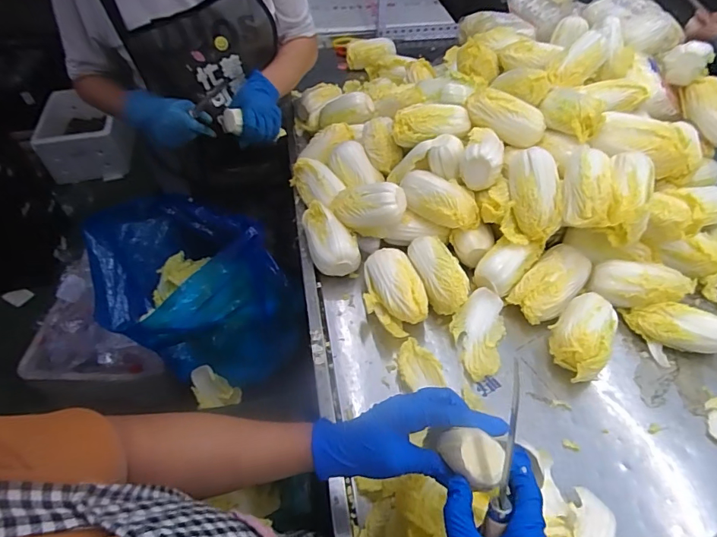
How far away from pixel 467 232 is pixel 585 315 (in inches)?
9.02

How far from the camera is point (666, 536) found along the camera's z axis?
1.602ft

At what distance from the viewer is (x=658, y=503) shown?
0.512m

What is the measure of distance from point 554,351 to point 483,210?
25.7 cm

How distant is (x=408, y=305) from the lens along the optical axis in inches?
26.14

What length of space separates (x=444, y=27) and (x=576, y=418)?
1380 mm

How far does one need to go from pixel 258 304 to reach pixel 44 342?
73.4cm

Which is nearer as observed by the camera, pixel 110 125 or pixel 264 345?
pixel 264 345

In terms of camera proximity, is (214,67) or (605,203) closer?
(605,203)

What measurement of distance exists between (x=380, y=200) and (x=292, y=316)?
39.7 centimetres

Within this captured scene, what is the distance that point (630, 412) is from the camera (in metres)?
0.589

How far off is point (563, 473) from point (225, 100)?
0.851 m

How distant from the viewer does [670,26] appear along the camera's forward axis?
939 mm

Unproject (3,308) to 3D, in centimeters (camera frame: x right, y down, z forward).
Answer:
(-153.0, 17.7, 196.0)

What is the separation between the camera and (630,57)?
88.2cm

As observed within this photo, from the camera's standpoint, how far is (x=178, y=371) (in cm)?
92.9

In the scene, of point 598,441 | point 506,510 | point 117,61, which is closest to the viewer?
point 506,510

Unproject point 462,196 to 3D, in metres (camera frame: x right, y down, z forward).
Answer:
(0.170, -0.118, 0.722)

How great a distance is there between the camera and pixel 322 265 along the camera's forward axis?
2.448ft

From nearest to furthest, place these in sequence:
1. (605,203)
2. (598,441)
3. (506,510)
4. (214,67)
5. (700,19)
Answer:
(506,510)
(598,441)
(605,203)
(214,67)
(700,19)

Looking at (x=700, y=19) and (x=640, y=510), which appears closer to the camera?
(x=640, y=510)

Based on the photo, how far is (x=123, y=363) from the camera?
1.275 metres

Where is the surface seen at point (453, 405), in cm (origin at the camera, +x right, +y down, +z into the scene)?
(8.6, 12.4, 39.0)
